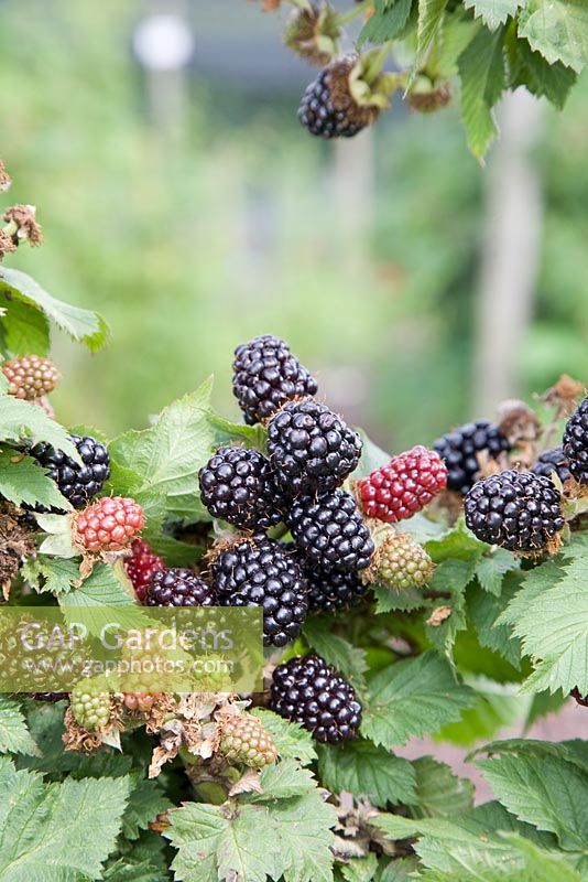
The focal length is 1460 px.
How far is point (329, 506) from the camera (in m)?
0.334
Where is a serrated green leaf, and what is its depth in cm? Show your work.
Pixel: (170, 455)
Endpoints: (154, 497), (208, 379)
Size in pixels = √((208 − 154)² + (497 − 379)²) = 130 px
Real size ≈ 3.2 cm
Distance from the camera = focal length × real size / size in pixels = 1460 × 3.2 / 130 = 35.9 cm
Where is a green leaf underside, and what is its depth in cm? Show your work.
Pixel: (481, 87)
Endpoints: (476, 156), (486, 28)
Size in pixels = √((486 − 476)² + (156 − 28)²) = 128 px
Real size ≈ 3.3 cm
Distance from the camera = focal length × real size / size in pixels = 1460 × 3.3 / 128 = 37.6 cm
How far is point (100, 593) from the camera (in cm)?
32.4
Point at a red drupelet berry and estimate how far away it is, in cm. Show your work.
Pixel: (402, 485)
Endpoints: (362, 508), (443, 462)
Size in pixels = √((443 − 362)² + (508 − 462)²) = 93 px
Real size ≈ 2.2 cm
Distance from the camera = focal length × real size / size in pixels = 1460 × 2.2 / 93 = 34.5 cm
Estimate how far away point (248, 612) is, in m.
0.332
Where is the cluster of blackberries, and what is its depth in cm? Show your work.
Pixel: (287, 498)
Endpoints: (274, 337), (296, 635)
Size in pixels = √((296 − 274)² + (635 − 337)²) = 299 px
Real size ≈ 6.8 cm
Distance from the camera = focal length × real size / size in pixels = 1460 × 6.8 / 299 = 33.2 cm
